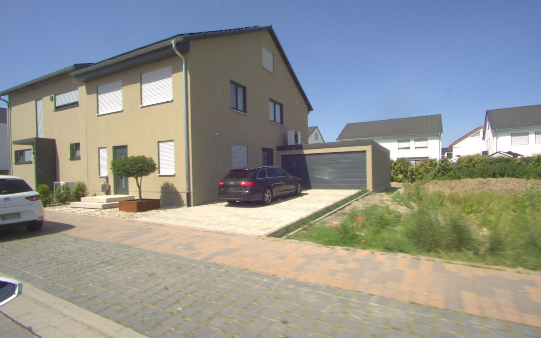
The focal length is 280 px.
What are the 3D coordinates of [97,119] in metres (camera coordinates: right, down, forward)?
(-8.42, -2.31, 13.69)

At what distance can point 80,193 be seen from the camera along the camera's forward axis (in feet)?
43.8

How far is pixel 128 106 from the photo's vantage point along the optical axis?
12.6m

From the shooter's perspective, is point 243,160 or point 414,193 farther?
point 414,193

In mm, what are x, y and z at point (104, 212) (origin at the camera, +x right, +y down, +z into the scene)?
(-5868, 1483, 9933)

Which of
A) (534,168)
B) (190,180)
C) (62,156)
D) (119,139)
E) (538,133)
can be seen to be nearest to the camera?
(190,180)

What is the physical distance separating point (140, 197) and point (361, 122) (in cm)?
4438

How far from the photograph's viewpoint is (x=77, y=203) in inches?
456

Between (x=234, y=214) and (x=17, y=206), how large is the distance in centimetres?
534

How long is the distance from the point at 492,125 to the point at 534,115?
4.92 m

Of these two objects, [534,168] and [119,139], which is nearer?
[119,139]

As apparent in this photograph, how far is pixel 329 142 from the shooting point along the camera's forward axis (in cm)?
1562

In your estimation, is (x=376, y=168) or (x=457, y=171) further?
(x=457, y=171)

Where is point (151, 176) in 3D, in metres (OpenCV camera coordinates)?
(-5.05, 0.32, 11.87)

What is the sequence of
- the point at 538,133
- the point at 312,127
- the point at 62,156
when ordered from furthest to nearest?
the point at 312,127, the point at 538,133, the point at 62,156

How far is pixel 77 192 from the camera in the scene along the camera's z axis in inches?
524

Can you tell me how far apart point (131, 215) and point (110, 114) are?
626 cm

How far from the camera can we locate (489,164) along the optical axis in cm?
2463

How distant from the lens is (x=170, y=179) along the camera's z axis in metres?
11.3

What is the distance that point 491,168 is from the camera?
936 inches

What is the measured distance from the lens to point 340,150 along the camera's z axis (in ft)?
50.4

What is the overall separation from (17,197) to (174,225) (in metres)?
3.59

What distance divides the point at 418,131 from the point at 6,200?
42539 mm
